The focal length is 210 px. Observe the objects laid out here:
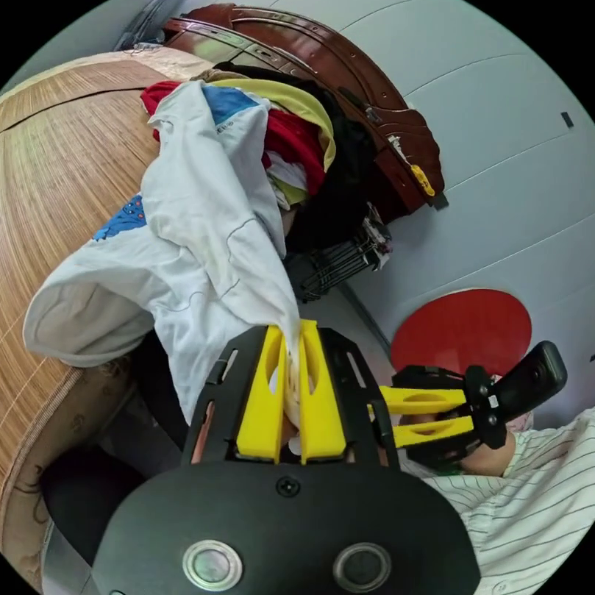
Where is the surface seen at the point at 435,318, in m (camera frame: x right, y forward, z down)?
(1.135, 1.491, 0.138)

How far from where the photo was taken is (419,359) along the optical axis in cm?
151.7

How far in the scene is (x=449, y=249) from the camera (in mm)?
1373

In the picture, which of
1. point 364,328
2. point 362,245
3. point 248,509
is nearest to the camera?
point 248,509

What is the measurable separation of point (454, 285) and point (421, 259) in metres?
0.40

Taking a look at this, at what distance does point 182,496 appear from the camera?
3.3 cm

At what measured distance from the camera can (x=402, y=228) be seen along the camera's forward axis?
56.80 inches

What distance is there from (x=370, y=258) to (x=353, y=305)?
2.842ft

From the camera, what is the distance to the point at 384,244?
1.10 meters

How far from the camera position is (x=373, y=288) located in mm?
1860

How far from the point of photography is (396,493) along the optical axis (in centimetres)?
3.7

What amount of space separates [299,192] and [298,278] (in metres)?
0.83

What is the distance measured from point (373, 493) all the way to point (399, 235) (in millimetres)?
1731

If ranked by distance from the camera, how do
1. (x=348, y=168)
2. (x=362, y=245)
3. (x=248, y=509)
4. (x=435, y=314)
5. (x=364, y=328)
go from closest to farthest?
(x=248, y=509) → (x=348, y=168) → (x=362, y=245) → (x=435, y=314) → (x=364, y=328)

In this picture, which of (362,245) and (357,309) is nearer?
(362,245)

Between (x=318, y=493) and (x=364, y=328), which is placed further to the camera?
(x=364, y=328)

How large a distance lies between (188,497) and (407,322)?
2.01m

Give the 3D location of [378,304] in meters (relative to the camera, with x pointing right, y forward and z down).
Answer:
(0.785, 1.931, 0.051)

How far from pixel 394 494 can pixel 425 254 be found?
1807 mm

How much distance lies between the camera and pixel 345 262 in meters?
1.30

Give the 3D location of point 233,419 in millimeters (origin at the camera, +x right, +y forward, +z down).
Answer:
(-22, 62, 42)

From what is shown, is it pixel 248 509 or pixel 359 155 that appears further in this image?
pixel 359 155

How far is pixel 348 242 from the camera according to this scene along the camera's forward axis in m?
1.17
